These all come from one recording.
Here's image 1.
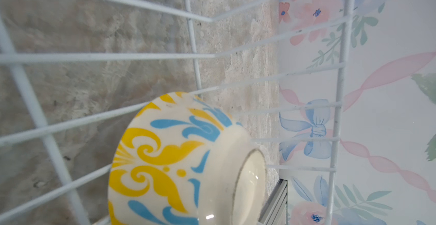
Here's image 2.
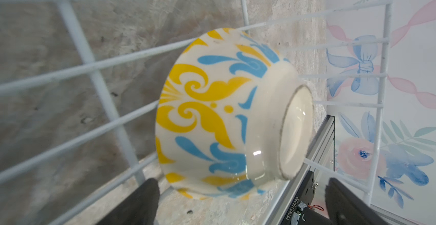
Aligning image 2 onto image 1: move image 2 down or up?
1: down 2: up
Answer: 1
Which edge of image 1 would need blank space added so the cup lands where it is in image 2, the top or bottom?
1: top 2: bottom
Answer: 2
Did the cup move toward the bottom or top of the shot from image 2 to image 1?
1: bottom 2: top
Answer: 1
